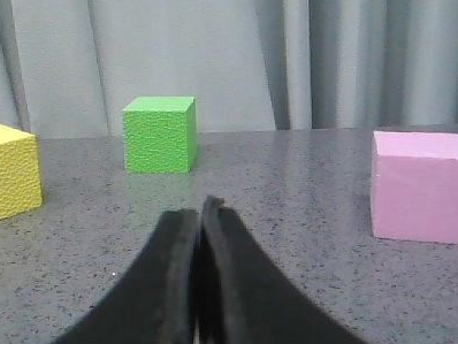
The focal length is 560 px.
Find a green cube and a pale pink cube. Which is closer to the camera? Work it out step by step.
Green cube: at (159, 123), depth ≈ 51.4 cm
Pale pink cube: at (425, 174), depth ≈ 36.7 cm
Depths: 36.7 < 51.4
Closer: pale pink cube
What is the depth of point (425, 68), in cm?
66.4
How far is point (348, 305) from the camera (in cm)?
30.8
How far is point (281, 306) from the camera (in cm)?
7.8
